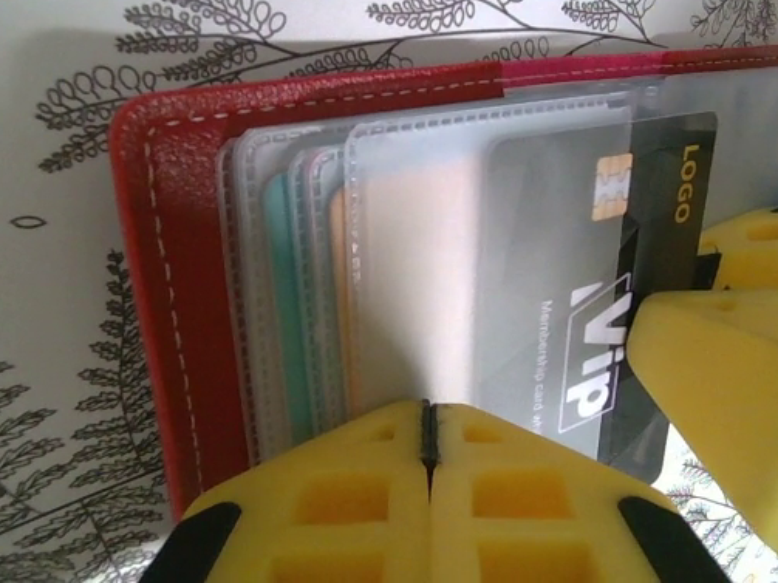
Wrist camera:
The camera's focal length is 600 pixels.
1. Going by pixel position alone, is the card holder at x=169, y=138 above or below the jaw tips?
above
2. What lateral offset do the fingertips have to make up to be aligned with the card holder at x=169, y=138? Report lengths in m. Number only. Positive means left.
0.029
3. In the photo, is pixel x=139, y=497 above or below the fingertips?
below
